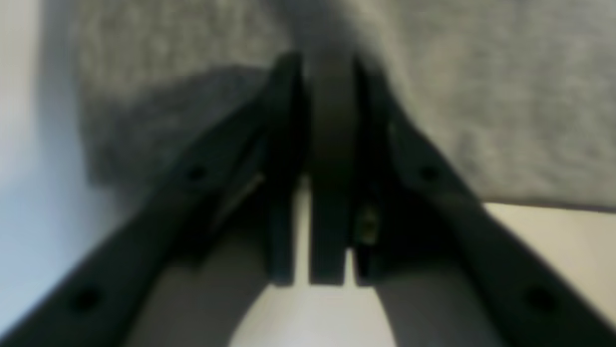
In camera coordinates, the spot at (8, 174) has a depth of 10.4 cm.
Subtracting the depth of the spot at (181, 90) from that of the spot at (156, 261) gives -4.4 cm.
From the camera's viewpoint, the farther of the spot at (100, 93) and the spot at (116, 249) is the spot at (100, 93).
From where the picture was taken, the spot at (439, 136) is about 13.3 cm away.
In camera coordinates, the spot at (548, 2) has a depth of 14.2 cm.
